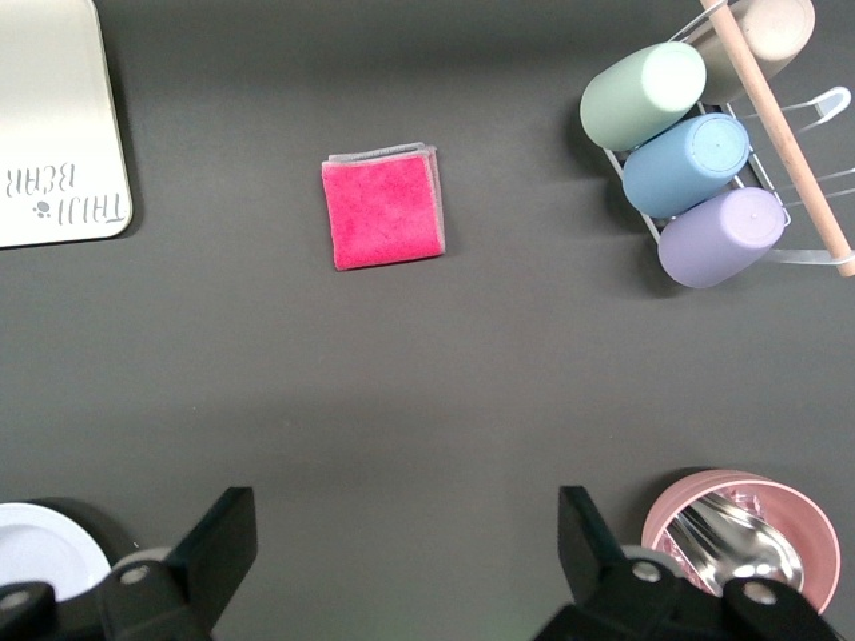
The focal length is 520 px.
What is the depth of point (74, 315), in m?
0.603
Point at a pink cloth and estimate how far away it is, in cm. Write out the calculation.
Location: (384, 200)
Endpoints: (376, 151), (392, 262)
Apparent span = sqrt((392 - 376)^2 + (262 - 151)^2) = 112 px
Actual span: about 12.0 cm
Distance = focal length * actual span / apparent span = 520 * 12.0 / 112 = 55.7 cm
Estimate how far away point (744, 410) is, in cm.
59.7
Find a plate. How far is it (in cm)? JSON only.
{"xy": [46, 548], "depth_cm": 63.7}
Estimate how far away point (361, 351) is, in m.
0.599
